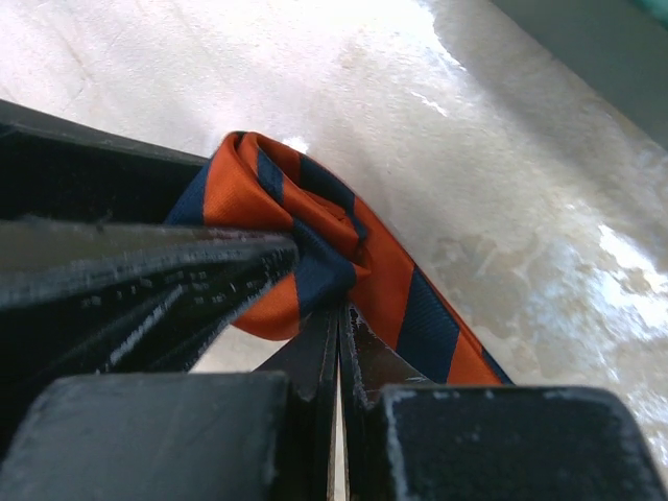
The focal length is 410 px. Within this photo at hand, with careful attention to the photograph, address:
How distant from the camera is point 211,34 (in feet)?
0.523

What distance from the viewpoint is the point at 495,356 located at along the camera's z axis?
138 mm

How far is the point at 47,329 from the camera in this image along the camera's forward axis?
0.069m

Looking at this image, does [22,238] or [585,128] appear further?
[585,128]

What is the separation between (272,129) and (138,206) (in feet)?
0.206

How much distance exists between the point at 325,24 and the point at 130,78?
95 mm

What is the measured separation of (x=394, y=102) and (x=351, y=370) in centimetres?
9.3

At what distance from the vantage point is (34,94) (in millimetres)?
205

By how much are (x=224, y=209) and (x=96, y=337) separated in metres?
0.041

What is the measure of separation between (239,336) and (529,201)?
127 mm

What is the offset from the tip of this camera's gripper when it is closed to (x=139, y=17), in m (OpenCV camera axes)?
(-0.085, -0.119, 0.022)

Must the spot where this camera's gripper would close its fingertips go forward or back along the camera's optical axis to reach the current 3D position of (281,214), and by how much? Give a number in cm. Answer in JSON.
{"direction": "back", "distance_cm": 4.2}

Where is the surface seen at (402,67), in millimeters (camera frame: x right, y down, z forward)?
(20, -62, 134)

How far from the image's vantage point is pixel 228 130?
16.4 cm

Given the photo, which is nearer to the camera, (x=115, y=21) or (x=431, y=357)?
(x=431, y=357)

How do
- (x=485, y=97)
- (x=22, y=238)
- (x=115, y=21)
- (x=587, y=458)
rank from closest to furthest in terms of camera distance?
1. (x=587, y=458)
2. (x=22, y=238)
3. (x=485, y=97)
4. (x=115, y=21)

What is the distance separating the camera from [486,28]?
4.81 inches

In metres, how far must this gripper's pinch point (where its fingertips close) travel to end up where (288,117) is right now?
0.072

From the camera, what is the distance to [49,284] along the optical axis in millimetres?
61

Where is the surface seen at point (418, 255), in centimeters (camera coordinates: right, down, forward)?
(2.6, -0.1, 14.3)

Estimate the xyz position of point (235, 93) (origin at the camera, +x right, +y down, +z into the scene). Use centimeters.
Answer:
(-4.2, -6.4, 16.0)

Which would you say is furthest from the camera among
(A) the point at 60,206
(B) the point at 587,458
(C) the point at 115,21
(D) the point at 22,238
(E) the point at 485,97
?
(C) the point at 115,21

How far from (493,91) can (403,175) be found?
37 millimetres

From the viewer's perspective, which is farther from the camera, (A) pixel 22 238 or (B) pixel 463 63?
(B) pixel 463 63

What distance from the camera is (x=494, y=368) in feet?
0.447

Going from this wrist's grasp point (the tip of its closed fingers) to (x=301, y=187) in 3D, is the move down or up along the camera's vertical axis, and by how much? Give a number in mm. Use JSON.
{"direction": "up", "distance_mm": 40}

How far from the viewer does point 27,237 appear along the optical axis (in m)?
0.063
